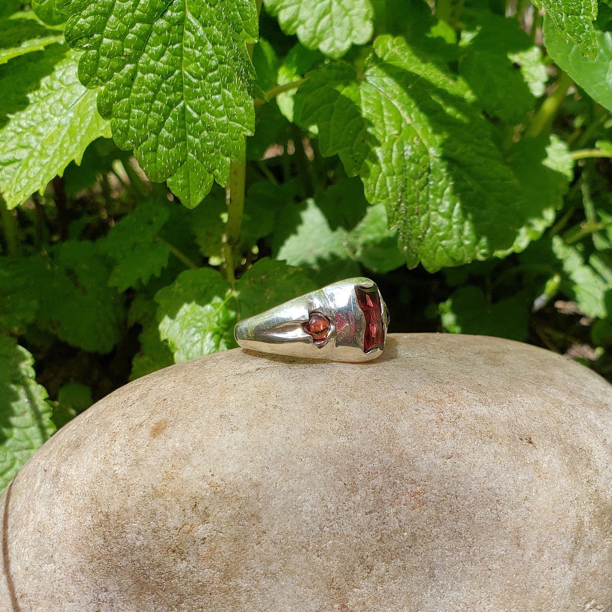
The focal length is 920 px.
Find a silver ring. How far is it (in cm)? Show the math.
Position in the image: (322, 324)
Endpoints: (235, 335), (388, 314)
Size in pixels = √((388 - 235)² + (335 - 314)²) = 154 px
Physical size ≈ 2.3 cm
Depth = focal length × physical size / size in pixels = 920 × 2.3 / 154 = 13.7 cm
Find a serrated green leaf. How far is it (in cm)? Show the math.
Position in the image: (416, 153)
Endpoints: (338, 64), (499, 247)
Size in pixels = √((499 - 338)² + (247 - 64)²) = 244 px
Physical size ≈ 4.1 cm
Depth = focal length × physical size / size in pixels = 920 × 4.1 / 244 = 15.5 cm
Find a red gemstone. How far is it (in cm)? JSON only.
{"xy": [371, 317], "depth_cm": 14.3}
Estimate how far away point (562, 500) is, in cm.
13.2
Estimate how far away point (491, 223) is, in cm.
15.7
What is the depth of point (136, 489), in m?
0.130
